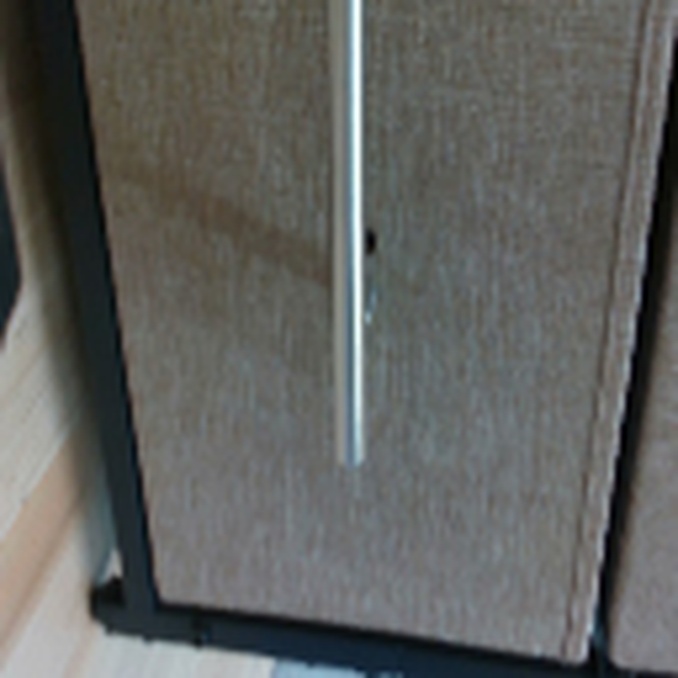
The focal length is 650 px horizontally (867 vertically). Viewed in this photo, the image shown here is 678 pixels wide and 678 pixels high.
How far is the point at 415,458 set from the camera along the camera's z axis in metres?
0.26

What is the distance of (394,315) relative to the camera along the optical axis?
0.24m

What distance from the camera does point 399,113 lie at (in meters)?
0.22

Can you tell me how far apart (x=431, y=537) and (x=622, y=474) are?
7.7cm

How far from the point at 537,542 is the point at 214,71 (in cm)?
18.3

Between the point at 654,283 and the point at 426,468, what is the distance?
0.10m

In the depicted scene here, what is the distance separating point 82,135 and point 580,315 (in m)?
0.18

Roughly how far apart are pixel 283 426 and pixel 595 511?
12.5 centimetres

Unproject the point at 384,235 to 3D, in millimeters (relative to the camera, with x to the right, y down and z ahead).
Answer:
(16, -27, 232)

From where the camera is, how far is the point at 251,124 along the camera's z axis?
0.23 meters

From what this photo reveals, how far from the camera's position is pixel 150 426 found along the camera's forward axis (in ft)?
0.90

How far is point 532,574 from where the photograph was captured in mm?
271

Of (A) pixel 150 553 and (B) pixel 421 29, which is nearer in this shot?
(B) pixel 421 29

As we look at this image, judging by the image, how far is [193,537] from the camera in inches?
11.48

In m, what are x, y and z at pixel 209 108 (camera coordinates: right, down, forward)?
(-0.045, -0.059, 0.227)

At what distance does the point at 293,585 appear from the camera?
29.2cm

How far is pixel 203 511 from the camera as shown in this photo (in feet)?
0.94

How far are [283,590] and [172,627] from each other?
57mm

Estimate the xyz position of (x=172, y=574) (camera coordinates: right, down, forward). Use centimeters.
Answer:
(-7.6, 8.1, 30.0)
